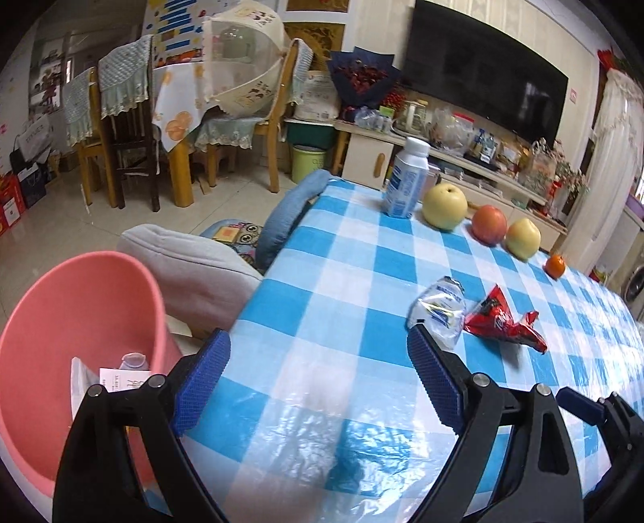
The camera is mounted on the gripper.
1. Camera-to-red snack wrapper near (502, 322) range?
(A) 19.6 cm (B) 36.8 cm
(A)
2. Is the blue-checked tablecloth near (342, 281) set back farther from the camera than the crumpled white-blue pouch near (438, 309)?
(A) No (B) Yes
(B)
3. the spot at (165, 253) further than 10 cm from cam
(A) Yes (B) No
(A)
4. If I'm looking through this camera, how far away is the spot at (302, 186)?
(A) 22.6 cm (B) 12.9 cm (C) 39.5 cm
(C)
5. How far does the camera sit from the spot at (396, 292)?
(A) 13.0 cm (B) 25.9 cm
(B)
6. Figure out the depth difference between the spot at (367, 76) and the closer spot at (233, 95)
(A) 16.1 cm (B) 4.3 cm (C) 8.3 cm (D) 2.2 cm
(A)
